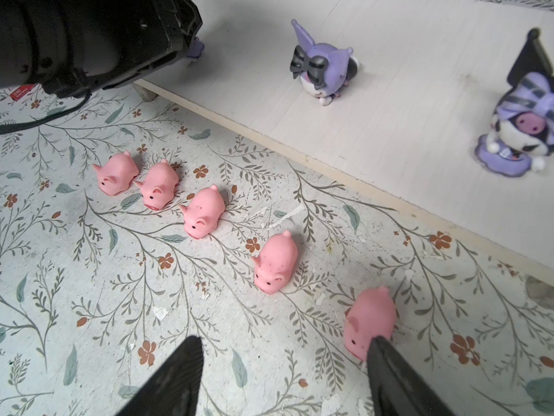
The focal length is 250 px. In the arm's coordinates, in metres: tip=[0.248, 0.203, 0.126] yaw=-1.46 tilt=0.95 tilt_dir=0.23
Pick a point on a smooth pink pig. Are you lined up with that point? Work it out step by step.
Smooth pink pig: at (157, 188)
Where the gripper would land if lowered straight down: (308, 346)
Error right in the picture ≈ -0.141 m
Error up in the picture ≈ 0.132 m
Picture right, in the arm's axes = (cos(yaw), sin(yaw)) = (cos(-1.46), sin(-1.46)) = (0.111, -0.994)
Picture up, in the arm's axes = (-sin(yaw), cos(yaw)) = (0.994, 0.111)
Move = error right × picture right + error up × picture up = -0.141 × (0.111, -0.994) + 0.132 × (0.994, 0.111) = (0.116, 0.155) m
Target = tip + move = (0.248, 0.203) + (0.116, 0.155) = (0.364, 0.358) m
Distance to move = √(0.116² + 0.155²) = 0.194 m
Lined up (within 0.02 m)? 0.194 ≥ 0.02, so no
